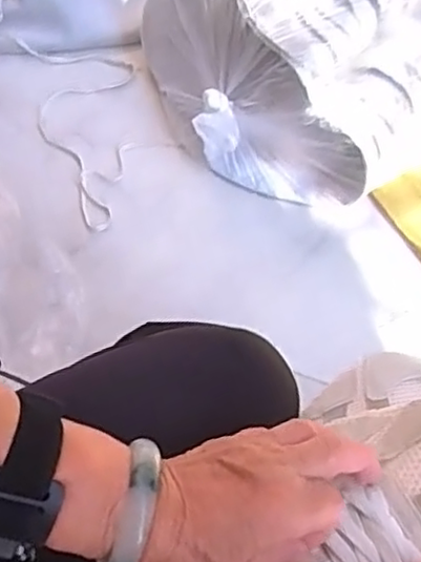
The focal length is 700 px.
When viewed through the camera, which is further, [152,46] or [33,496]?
[152,46]

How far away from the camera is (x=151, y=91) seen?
103.4 cm

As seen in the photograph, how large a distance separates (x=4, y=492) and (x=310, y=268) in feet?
2.27

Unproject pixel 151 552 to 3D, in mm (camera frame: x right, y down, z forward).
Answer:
(-26, 116, 304)

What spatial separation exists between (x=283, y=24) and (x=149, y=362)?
538mm

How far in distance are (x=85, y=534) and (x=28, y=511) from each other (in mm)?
28

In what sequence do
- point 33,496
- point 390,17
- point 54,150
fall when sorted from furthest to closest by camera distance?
point 54,150 → point 390,17 → point 33,496

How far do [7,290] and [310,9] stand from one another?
492 millimetres

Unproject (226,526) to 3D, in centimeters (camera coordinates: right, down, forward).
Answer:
(0.6, 10.8, 31.3)

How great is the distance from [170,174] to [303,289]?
242 millimetres

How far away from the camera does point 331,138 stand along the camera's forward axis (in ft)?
2.83

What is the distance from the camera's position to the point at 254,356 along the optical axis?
1.558 feet

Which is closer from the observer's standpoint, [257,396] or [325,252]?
[257,396]

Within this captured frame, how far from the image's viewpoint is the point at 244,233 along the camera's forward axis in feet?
3.08

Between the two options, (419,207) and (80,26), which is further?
(80,26)

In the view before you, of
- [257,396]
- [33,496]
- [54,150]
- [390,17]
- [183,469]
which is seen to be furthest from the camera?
[54,150]

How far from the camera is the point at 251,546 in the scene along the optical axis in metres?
0.32

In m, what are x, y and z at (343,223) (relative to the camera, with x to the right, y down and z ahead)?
(0.177, -0.079, 0.944)

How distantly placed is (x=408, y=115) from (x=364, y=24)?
0.433 ft

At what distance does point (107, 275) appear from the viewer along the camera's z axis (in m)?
0.89

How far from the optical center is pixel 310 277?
3.031ft

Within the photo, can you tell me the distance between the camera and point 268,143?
3.039 feet

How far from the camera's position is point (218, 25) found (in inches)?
35.61
